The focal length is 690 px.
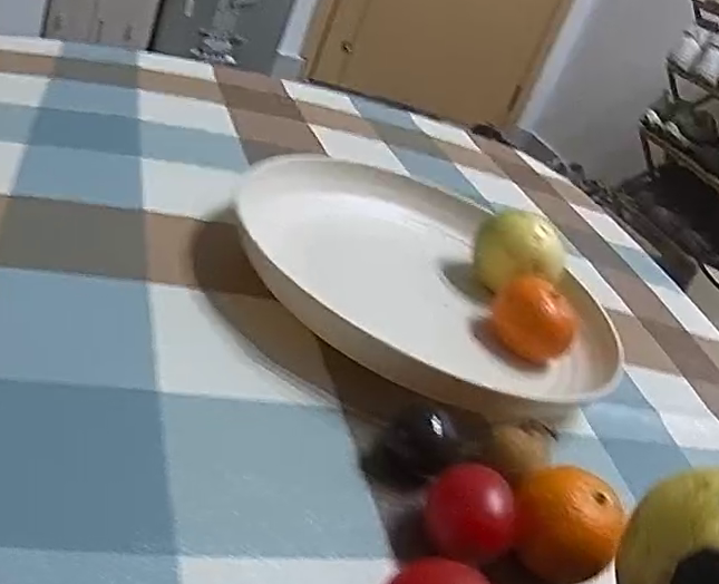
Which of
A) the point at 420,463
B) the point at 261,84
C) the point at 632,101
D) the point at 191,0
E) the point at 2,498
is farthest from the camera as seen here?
the point at 632,101

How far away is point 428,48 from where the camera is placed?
10.516 ft

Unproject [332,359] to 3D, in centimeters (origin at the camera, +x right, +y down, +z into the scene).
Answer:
(-1.3, 3.3, 33.6)

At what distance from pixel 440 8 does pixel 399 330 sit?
3.080 m

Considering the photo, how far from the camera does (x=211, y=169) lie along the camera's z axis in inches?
18.85

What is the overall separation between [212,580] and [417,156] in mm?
553

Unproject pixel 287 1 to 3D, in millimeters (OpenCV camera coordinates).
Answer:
(-207, -952, 2082)

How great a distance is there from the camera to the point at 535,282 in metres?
0.403

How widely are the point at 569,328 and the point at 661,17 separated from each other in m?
3.053

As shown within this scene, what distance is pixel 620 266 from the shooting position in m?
0.669

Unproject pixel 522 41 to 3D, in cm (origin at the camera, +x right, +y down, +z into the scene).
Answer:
(84.3, -131.2, 331.7)

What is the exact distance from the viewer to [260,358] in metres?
0.314

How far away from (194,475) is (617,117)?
10.531 ft

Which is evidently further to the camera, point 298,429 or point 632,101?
point 632,101

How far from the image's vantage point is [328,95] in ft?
2.561

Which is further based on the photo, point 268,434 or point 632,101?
point 632,101

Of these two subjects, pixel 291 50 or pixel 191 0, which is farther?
pixel 291 50

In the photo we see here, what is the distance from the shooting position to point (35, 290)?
29.6 centimetres

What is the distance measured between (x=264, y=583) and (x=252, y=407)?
87 mm

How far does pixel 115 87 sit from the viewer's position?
569 millimetres

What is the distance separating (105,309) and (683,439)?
0.369 m

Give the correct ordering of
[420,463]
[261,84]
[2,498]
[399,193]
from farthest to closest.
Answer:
[261,84] > [399,193] > [420,463] > [2,498]

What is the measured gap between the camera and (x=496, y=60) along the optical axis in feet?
10.958
